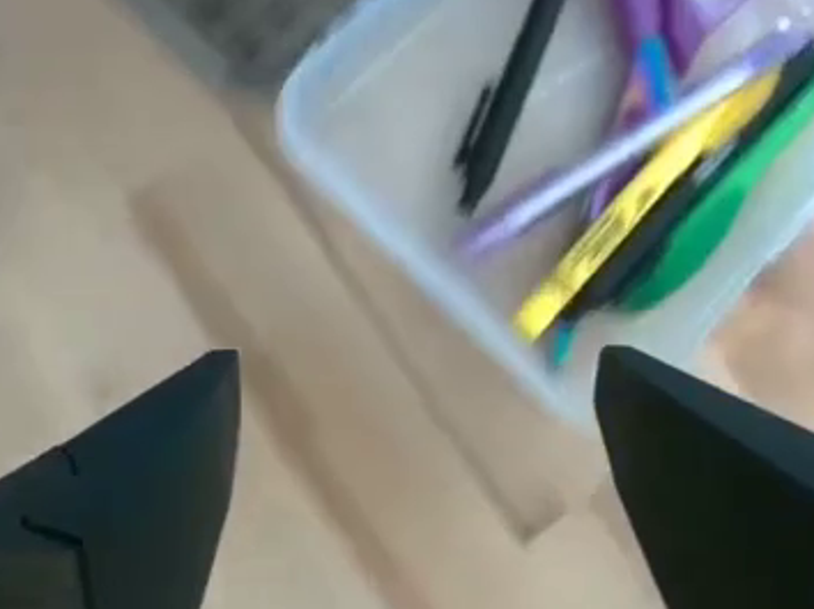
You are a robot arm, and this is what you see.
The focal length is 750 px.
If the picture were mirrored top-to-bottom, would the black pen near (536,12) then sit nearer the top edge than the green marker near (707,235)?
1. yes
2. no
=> 2
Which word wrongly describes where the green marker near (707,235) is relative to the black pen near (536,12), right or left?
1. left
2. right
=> 1
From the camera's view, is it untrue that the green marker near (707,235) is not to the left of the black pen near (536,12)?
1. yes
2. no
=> 2
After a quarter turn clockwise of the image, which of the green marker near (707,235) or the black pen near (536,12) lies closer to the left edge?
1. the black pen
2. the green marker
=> 2
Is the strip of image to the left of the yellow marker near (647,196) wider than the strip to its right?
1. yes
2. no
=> 1
